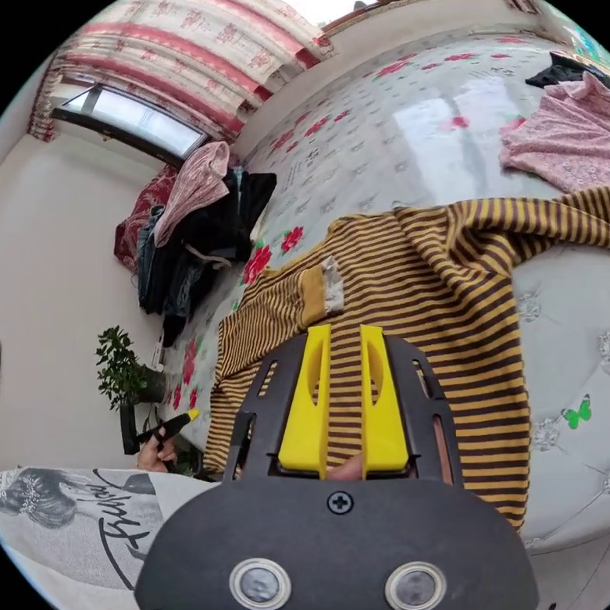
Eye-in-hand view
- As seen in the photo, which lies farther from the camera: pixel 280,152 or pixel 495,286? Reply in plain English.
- When pixel 280,152 and pixel 495,286 are compared by camera distance, the farther is pixel 280,152.
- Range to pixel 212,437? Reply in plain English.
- The camera is separated from pixel 212,437 by 58.3cm.
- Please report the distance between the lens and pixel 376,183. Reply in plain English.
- In this image, the depth of pixel 376,183 is roughly 49.4cm.
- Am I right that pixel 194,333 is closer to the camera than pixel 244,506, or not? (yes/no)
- No
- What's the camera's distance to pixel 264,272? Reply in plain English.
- The range from the camera to pixel 264,272 is 67.3cm.
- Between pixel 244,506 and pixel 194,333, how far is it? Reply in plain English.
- A string stretched from pixel 194,333 to pixel 244,506 would measure 122.9cm.
